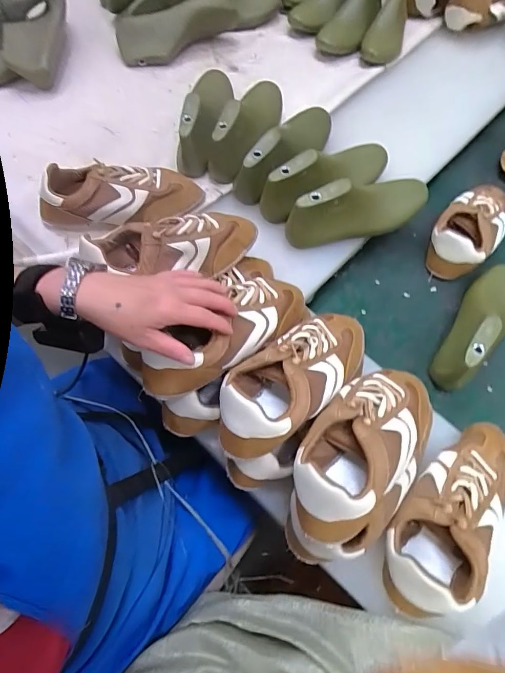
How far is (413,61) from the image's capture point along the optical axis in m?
0.815

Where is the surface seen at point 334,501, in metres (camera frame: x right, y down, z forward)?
(0.070, 0.142, 0.336)

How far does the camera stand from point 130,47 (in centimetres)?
78.3

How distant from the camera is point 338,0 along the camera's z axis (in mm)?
822

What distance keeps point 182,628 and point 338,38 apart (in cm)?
103.1

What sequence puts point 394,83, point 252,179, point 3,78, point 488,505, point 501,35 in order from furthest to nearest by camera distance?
point 501,35, point 394,83, point 3,78, point 252,179, point 488,505

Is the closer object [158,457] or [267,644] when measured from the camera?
[267,644]

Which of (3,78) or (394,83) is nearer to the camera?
(3,78)

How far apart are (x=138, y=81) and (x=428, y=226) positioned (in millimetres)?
634

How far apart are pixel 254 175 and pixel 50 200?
30.0cm

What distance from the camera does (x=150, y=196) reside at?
1.937 feet

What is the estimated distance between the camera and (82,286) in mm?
346

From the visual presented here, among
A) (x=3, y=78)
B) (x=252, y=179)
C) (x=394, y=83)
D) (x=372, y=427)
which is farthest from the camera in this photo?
(x=394, y=83)

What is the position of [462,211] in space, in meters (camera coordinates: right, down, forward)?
(0.360, -0.214, 0.667)

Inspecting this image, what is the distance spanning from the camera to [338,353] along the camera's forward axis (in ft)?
1.539

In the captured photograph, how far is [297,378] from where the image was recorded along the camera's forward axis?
0.408m

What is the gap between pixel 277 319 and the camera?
18.53 inches

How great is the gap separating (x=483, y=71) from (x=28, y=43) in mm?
917

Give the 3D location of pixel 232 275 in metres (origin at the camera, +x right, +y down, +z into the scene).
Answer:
(-0.027, -0.084, 0.534)

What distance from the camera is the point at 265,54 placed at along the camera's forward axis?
82.4 cm

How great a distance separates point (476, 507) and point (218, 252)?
42.5 centimetres

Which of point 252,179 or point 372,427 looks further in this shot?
point 252,179

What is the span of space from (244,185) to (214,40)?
1.384 ft
